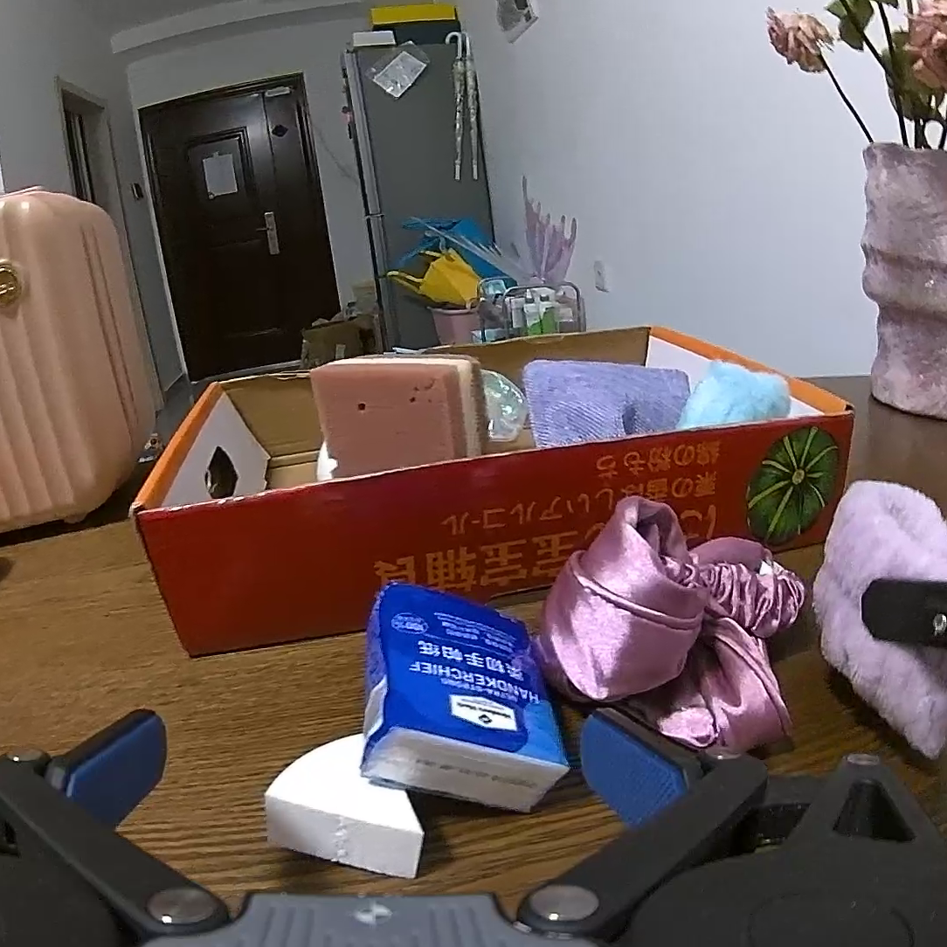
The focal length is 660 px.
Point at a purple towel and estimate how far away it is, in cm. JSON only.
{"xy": [580, 402], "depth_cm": 30.4}
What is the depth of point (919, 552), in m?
0.147
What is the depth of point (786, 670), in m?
0.207
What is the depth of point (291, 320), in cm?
444.2
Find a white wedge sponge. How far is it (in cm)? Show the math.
Pixel: (323, 808)
Endpoints: (274, 779), (416, 816)
Size in the image = √((416 - 274)² + (816 - 779)²) = 147 px
Real size ≈ 3.9 cm
Distance = focal length · real size / size in the image = 660 · 3.9 / 147 = 17.5 cm
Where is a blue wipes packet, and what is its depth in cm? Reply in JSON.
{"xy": [459, 713], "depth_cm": 16.9}
